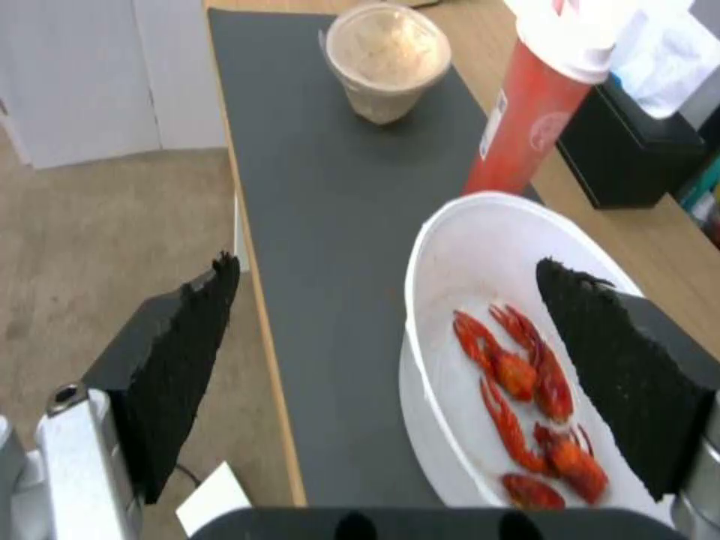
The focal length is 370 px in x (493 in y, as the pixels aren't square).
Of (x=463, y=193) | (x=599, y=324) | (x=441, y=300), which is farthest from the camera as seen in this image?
(x=463, y=193)

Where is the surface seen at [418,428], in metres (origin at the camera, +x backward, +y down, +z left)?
(-0.277, 0.091, -0.044)

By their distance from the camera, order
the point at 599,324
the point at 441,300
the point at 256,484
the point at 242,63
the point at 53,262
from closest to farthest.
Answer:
1. the point at 599,324
2. the point at 441,300
3. the point at 242,63
4. the point at 256,484
5. the point at 53,262

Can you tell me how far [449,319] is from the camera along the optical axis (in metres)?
0.379

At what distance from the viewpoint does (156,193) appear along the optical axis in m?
1.300

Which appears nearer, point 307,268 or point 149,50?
point 307,268

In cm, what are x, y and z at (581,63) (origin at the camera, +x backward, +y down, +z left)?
(-31.1, -13.3, -18.9)

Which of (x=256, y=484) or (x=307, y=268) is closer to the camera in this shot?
(x=307, y=268)

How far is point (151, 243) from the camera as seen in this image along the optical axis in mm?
1204

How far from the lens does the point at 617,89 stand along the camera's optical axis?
1.739 feet

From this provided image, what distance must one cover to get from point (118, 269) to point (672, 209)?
138.3cm

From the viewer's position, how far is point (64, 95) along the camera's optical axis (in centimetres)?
116.7

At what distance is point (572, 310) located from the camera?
106 mm

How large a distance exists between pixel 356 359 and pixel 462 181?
10.23 inches

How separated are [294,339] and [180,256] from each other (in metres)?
1.023

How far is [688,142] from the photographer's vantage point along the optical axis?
498 mm

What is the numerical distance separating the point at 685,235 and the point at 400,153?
450mm

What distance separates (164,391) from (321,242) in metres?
0.314

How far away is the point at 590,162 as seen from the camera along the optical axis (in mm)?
540

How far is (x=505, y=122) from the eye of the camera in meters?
0.372

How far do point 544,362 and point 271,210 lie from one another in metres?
0.302

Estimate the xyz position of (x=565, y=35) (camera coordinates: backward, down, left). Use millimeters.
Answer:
(-311, -151, -176)

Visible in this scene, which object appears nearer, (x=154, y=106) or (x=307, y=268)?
(x=307, y=268)
